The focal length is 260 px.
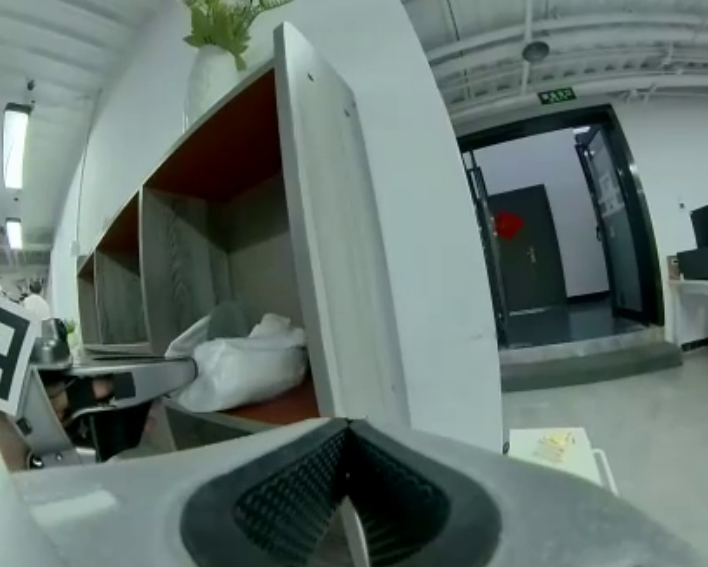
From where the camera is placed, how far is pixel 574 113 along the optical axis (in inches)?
78.19

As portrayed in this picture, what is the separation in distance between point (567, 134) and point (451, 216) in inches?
156.29

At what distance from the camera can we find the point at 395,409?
0.221 metres

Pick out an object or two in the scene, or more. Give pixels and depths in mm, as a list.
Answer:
- soft white pack (247, 359): 213 mm

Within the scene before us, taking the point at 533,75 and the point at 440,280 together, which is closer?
the point at 440,280

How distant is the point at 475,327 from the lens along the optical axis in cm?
22.7

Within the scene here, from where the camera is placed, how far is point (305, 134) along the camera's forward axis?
0.167 m

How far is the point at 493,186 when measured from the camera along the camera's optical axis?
3.102m

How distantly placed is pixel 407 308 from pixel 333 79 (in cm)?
24.5

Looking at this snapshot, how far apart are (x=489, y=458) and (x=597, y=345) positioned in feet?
10.002

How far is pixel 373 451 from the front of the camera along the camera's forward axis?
0.274ft

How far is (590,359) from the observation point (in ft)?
6.557

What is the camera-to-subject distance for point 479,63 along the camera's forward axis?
1.625 meters

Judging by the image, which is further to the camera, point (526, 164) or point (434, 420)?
point (526, 164)

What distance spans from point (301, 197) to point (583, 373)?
292.0cm

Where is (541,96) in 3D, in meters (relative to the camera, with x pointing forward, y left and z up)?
(1.667, -1.560, 1.587)

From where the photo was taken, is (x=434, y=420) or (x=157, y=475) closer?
(x=157, y=475)

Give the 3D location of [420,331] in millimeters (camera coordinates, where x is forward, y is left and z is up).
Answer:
(251, -65, -47)
